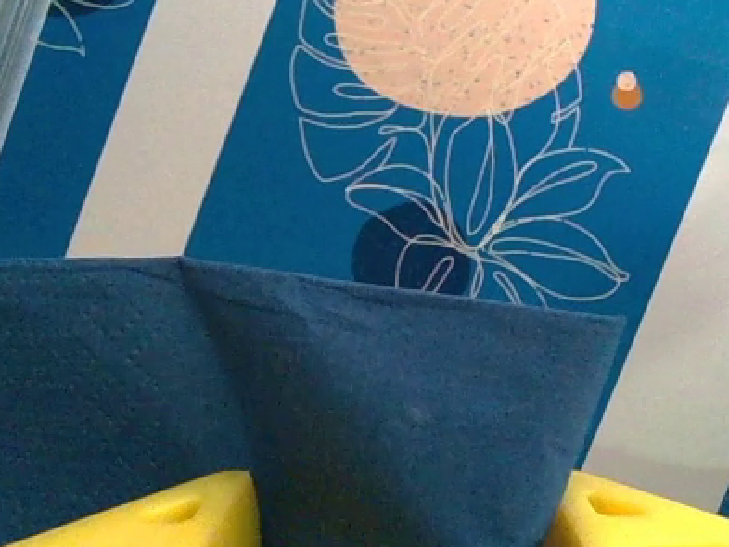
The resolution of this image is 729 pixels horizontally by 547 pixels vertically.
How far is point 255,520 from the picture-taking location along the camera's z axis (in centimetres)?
9.4

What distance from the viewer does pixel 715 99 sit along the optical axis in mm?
628

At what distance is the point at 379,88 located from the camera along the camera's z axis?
2.183ft

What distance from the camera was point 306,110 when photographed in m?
0.675

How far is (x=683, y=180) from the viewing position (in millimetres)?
636

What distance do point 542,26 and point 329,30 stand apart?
195 mm

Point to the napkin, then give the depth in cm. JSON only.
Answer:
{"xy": [397, 421], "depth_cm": 8.3}

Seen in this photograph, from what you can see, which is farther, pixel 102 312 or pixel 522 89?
pixel 522 89

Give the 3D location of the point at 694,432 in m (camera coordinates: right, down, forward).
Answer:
(0.294, 0.142, 0.648)

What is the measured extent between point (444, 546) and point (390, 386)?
0.018 metres

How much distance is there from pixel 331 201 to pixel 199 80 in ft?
0.560

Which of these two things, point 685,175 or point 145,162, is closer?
point 685,175

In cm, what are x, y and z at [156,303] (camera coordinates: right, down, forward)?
(-2.8, 0.4, 9.9)

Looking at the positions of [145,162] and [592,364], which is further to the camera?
[145,162]

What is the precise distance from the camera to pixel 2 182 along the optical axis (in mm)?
719

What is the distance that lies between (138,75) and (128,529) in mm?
681

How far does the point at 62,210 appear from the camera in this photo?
713 millimetres

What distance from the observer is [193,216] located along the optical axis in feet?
2.285
